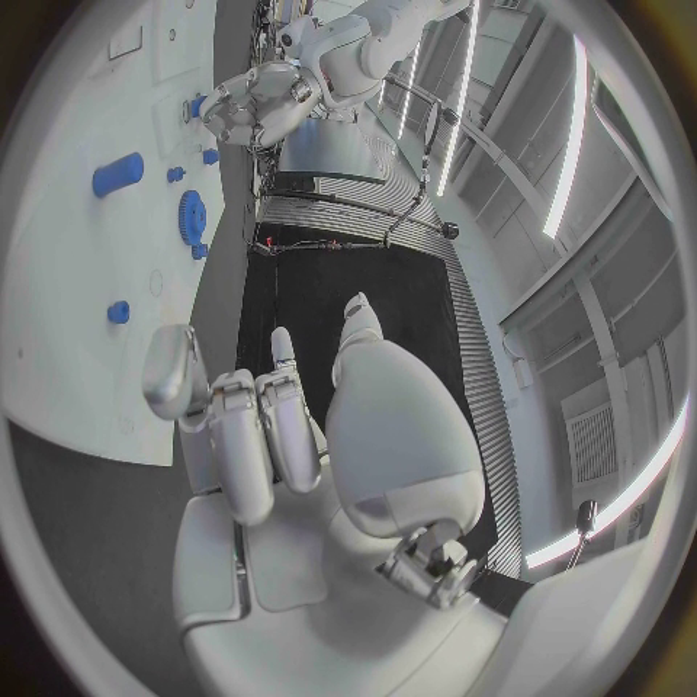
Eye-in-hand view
When you look at this picture and think about how far things are from the camera, which would you say is nearer, the spot at 491,408 or the spot at 324,353? Tell me briefly. -> The spot at 324,353, by the look of it.
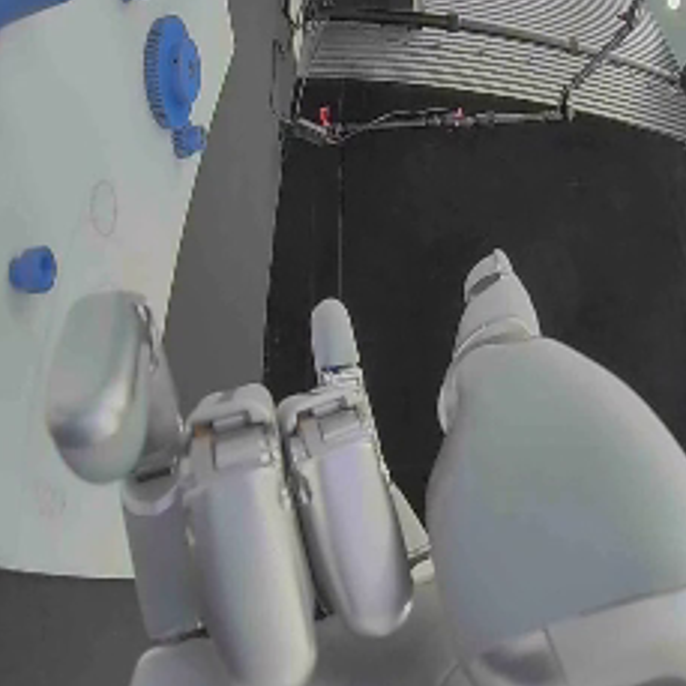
When you look at this picture and think about how far things are from the camera, which would you say is nearer, the spot at 396,163 or the spot at 199,217? Tell me briefly. -> The spot at 199,217, by the look of it.
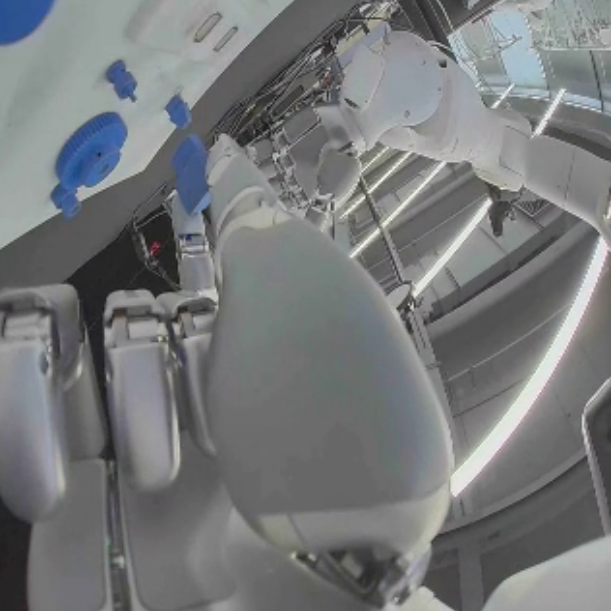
When you look at this picture and think about how far things are from the camera, which would you say is nearer, the spot at 221,41 or the spot at 45,258? Tell me briefly. -> The spot at 221,41, by the look of it.
